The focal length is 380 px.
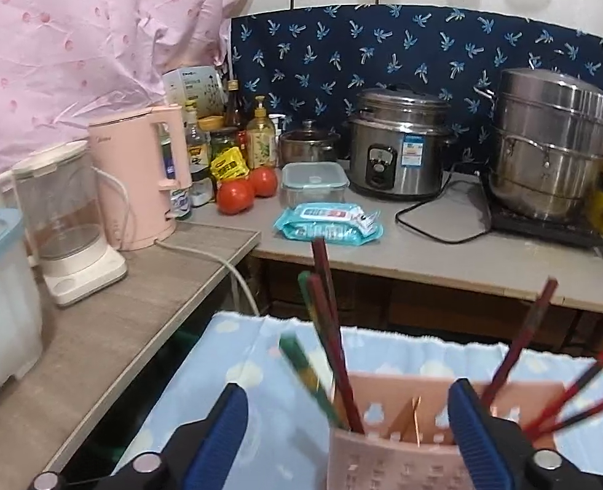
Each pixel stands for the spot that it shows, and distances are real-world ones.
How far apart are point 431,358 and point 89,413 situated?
422mm

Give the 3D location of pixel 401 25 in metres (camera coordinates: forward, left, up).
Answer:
(0.938, -0.265, 0.645)

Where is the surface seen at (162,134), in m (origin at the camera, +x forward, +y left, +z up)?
(0.633, 0.253, 0.203)

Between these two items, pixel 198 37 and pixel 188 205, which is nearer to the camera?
pixel 188 205

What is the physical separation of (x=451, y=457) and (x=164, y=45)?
3.613ft

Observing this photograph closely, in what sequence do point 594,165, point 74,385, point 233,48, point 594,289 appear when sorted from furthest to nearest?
point 233,48 → point 594,165 → point 594,289 → point 74,385

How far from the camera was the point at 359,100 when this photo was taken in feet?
2.854

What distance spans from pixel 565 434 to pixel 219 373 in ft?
1.409

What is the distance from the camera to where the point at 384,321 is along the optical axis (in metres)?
0.829

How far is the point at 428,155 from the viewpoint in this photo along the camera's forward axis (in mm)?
845

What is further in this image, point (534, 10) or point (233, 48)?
point (233, 48)

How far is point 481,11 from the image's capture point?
83.3 centimetres

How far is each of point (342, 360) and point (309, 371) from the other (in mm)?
79

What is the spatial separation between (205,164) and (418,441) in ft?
2.895

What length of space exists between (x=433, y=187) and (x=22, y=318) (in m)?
0.878

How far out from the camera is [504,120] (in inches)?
27.75

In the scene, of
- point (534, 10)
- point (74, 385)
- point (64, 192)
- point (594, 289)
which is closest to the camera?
point (74, 385)

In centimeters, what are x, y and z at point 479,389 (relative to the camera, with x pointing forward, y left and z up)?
(24.1, -13.0, -10.5)

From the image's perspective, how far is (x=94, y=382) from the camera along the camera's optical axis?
1.214 feet

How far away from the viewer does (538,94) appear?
0.612 m

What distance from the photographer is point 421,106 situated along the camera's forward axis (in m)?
0.803

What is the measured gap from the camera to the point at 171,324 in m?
0.474

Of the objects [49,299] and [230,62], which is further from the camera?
[230,62]
